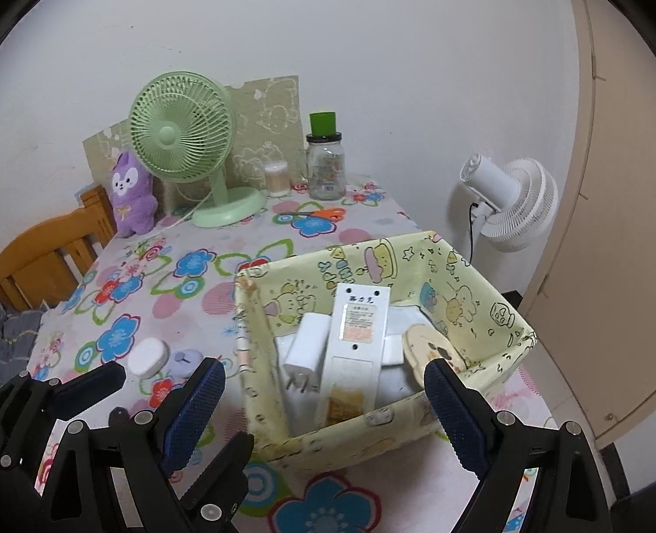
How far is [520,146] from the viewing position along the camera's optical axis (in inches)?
26.77

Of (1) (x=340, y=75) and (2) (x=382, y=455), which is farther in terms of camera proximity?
(1) (x=340, y=75)

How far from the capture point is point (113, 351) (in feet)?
0.872

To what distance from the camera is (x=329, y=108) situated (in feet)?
1.877

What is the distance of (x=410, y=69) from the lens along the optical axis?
1.731 ft

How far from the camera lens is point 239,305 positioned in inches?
7.34

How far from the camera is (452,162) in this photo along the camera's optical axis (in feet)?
2.297

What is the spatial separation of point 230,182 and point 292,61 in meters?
0.340

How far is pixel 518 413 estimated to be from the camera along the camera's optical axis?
0.599ft

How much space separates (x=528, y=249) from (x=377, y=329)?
114.4 cm

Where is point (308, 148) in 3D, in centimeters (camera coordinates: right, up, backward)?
(-3.9, 24.2, -51.5)

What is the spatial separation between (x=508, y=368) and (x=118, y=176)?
2.491 ft

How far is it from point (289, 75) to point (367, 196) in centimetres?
34.5

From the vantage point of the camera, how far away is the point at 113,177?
0.480m

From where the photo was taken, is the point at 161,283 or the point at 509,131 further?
the point at 509,131

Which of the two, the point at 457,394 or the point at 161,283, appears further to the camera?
the point at 161,283

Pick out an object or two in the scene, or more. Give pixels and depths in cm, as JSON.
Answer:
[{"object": "white oval case", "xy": [149, 357], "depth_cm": 24.3}, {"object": "yellow fabric bin", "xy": [369, 439], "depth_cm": 11.2}, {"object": "white plug adapter", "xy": [303, 351], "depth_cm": 20.6}, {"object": "flowered tablecloth", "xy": [246, 246], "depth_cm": 43.6}, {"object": "white remote", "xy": [356, 338], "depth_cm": 19.9}]

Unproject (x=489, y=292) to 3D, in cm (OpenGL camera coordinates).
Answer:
(12.9, -1.9, -18.7)
